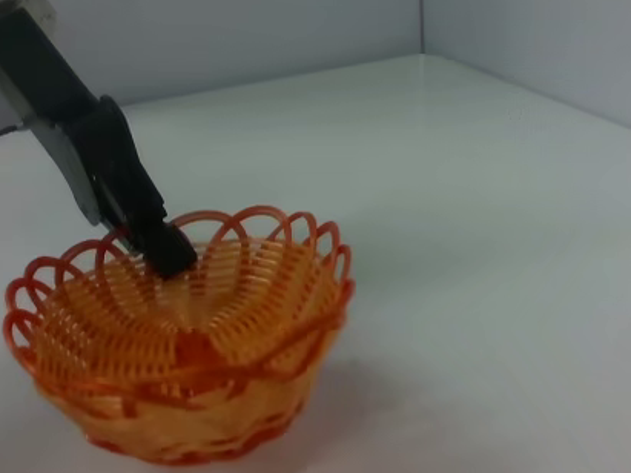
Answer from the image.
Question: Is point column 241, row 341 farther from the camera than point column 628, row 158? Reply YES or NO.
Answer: NO

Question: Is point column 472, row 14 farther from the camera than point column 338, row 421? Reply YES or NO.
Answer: YES

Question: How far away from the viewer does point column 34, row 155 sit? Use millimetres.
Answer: about 737 millimetres

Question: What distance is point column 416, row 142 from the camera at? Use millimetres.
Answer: about 697 millimetres

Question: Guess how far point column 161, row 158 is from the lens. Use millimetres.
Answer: about 707 millimetres

